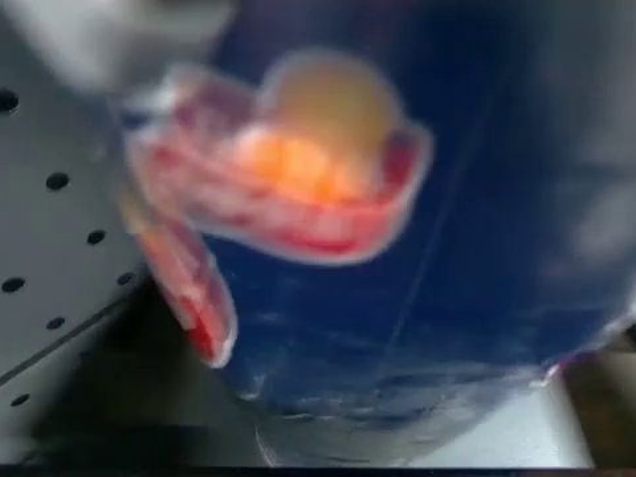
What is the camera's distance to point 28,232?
0.407 ft

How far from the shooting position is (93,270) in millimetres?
145

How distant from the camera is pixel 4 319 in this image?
135 millimetres

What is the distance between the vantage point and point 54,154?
0.12 metres

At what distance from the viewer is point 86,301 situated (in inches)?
5.94

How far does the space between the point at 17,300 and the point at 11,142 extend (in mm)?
53

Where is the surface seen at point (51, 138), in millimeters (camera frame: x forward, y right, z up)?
(112, -68, 26)

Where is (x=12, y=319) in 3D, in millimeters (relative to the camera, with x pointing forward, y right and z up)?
(137, -96, -26)

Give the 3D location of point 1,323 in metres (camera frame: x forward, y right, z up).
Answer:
(0.135, -0.097, -0.026)

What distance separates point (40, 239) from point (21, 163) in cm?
2.5

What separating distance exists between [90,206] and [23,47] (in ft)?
0.15

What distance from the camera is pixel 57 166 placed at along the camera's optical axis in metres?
0.12

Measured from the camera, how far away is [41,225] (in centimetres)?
12.6

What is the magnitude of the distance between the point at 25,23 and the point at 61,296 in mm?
85

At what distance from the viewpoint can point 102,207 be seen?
0.433 ft

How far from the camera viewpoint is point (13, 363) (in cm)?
14.6
